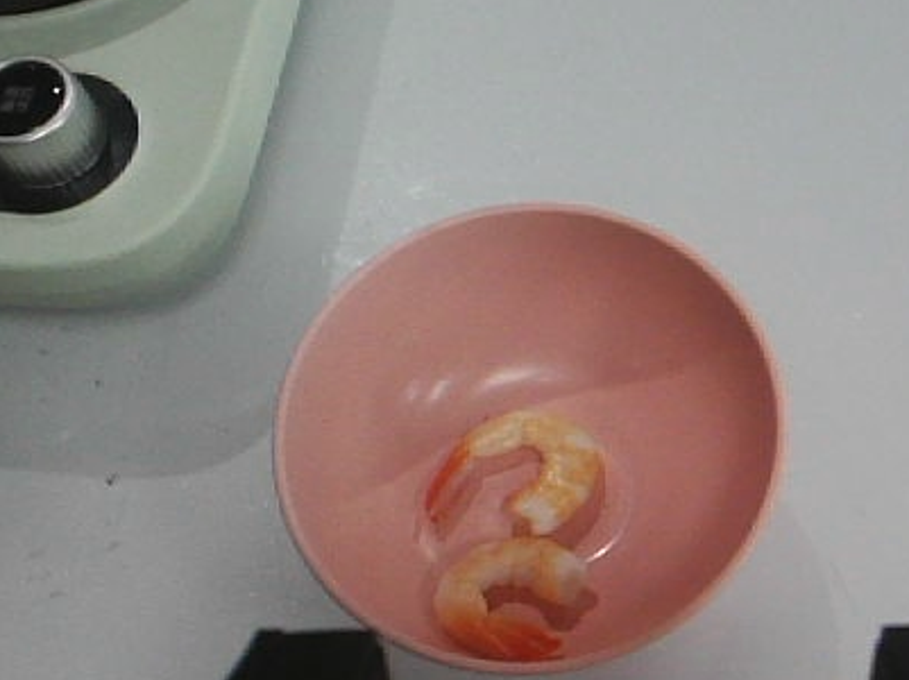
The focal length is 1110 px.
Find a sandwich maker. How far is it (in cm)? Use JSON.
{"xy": [91, 39], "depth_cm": 35.4}
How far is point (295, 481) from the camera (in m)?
0.292
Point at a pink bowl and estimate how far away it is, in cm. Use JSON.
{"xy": [558, 309], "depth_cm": 34.3}
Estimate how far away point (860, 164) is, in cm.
40.4
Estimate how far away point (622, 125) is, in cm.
41.3
